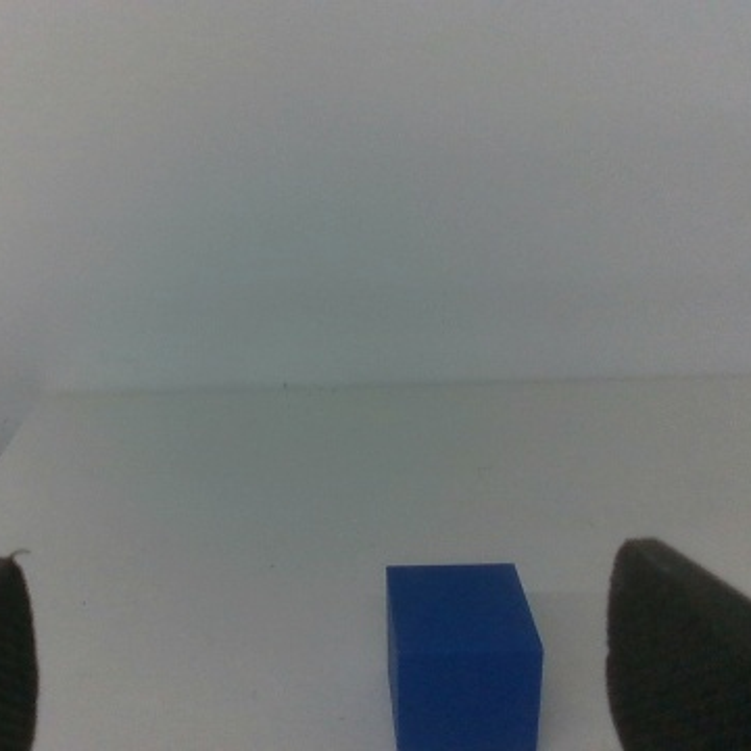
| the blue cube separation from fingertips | 0.217 m |
